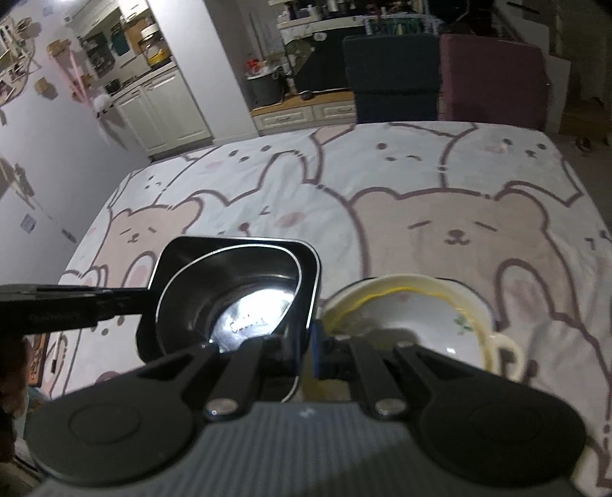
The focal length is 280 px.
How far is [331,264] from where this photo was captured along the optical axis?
387 millimetres

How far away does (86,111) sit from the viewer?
810 millimetres

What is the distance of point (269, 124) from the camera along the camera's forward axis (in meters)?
2.190

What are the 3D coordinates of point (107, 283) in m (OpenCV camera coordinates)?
(-0.422, 0.050, 0.495)

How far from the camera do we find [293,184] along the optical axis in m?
0.510

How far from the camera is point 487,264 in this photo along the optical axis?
0.322 meters

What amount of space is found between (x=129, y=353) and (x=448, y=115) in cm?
207.9

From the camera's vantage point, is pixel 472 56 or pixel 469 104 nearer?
pixel 472 56

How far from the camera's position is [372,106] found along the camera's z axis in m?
1.120

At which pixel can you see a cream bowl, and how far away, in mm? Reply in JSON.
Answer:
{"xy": [417, 317], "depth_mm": 266}

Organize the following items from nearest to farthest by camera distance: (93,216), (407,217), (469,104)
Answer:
(407,217), (93,216), (469,104)

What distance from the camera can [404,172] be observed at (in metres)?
0.459

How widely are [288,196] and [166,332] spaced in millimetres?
365

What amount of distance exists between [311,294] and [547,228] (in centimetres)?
40.8

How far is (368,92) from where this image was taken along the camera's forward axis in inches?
41.89

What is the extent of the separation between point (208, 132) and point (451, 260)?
257.5cm

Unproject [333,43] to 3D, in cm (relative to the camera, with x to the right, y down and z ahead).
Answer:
(19.0, -154.9, 159.7)

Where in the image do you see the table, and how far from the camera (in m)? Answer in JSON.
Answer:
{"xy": [421, 184], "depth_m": 0.436}

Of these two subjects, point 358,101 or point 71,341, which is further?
point 358,101
